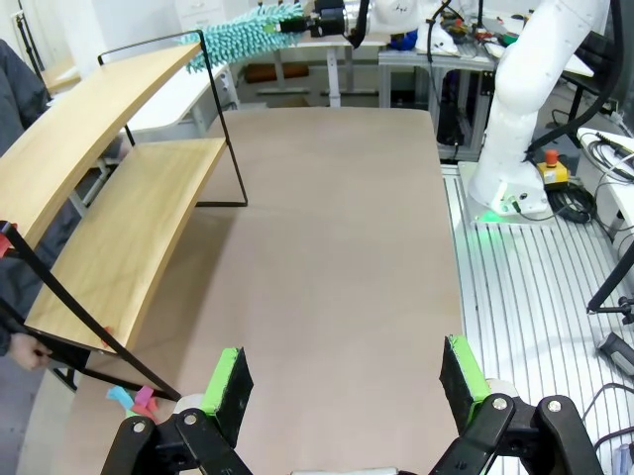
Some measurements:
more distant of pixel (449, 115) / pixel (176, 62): pixel (449, 115)
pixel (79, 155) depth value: 28 centimeters
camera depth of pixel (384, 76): 177 centimeters
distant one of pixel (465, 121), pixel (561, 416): pixel (465, 121)
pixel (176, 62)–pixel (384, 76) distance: 159 centimeters
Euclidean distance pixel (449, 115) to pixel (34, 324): 236 centimeters
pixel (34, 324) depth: 36 centimeters
